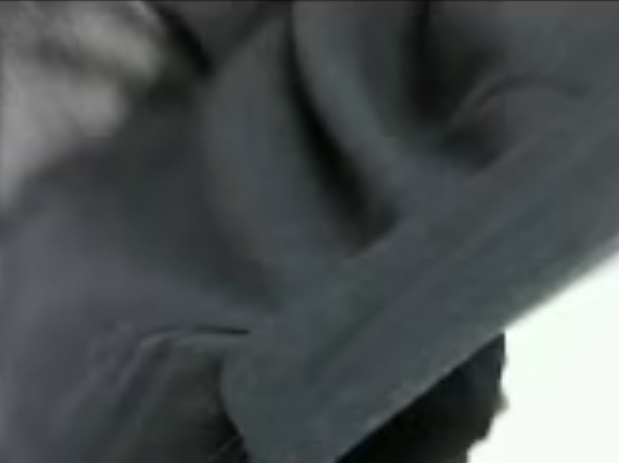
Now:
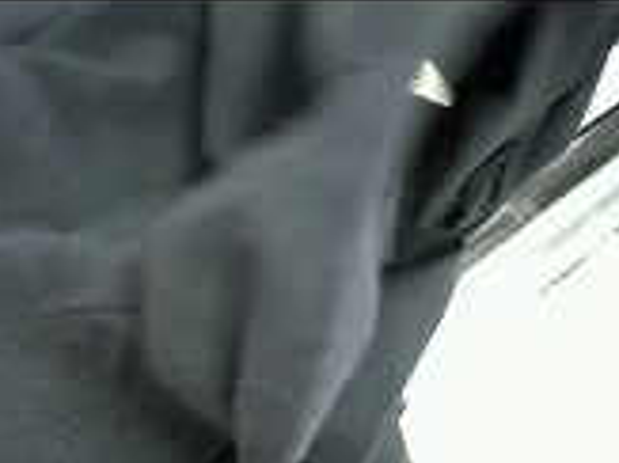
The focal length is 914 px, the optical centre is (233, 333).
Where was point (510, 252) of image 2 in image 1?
out of view
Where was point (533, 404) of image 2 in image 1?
out of view
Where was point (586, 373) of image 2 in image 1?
out of view
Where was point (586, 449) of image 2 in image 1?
out of view
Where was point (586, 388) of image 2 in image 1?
out of view
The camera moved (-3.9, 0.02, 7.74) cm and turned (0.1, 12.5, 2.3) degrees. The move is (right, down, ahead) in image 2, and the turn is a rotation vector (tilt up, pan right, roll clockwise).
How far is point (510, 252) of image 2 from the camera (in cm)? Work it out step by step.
Match in image 1: out of view, so can't triangulate
Depth by eye ≈ 50.4 cm
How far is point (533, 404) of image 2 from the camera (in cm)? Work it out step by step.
Match in image 1: out of view, so can't triangulate
Depth by eye ≈ 51.3 cm
